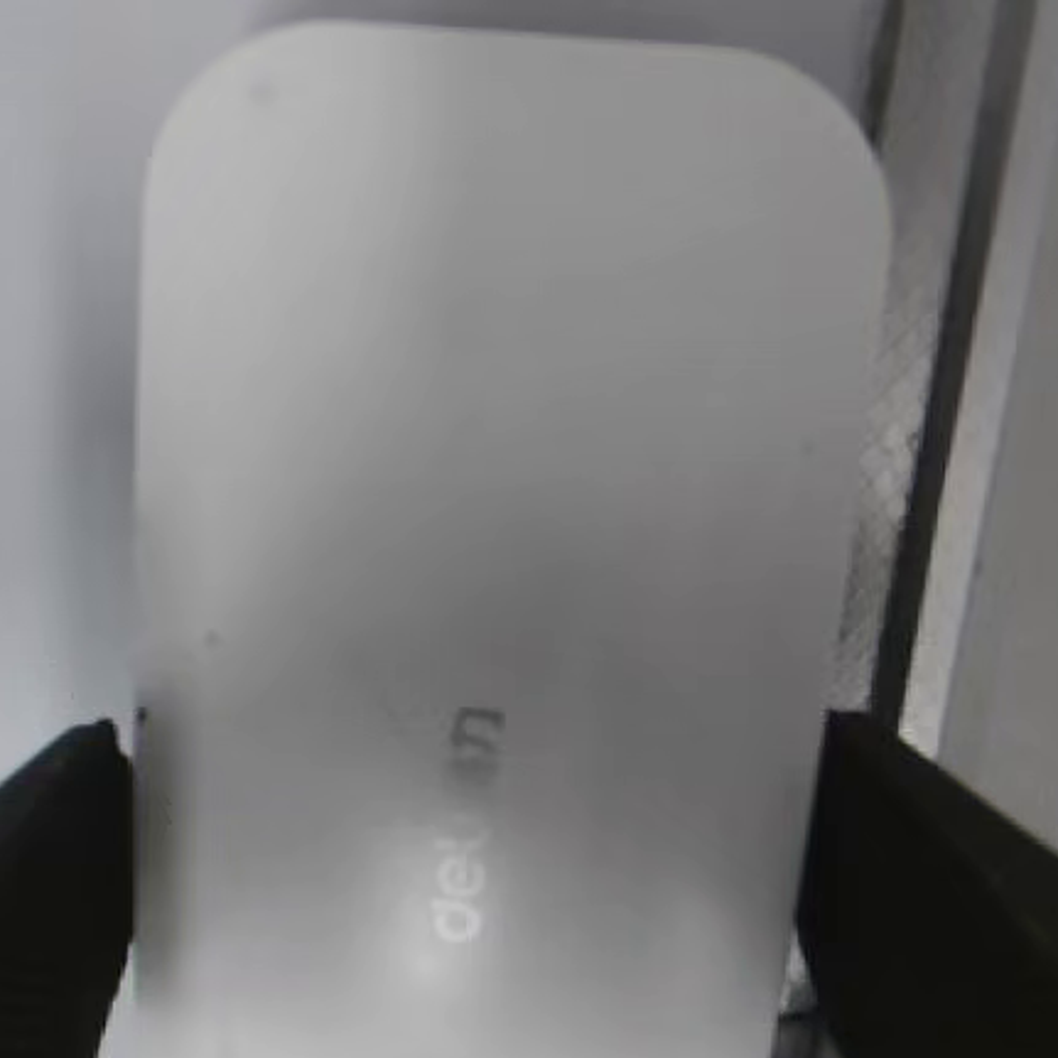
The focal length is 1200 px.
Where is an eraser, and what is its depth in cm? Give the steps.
Pixel: (492, 492)
Endpoints: (141, 594), (840, 614)
Size in pixels = sqrt((840 - 141)^2 + (614 - 594)^2) = 699 px
Actual size ≈ 6.3 cm
Distance = focal length * actual size / size in pixels = 1200 * 6.3 / 699 = 10.8 cm
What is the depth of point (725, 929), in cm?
11.3
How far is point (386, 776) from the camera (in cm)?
11.0
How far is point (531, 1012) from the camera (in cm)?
11.5
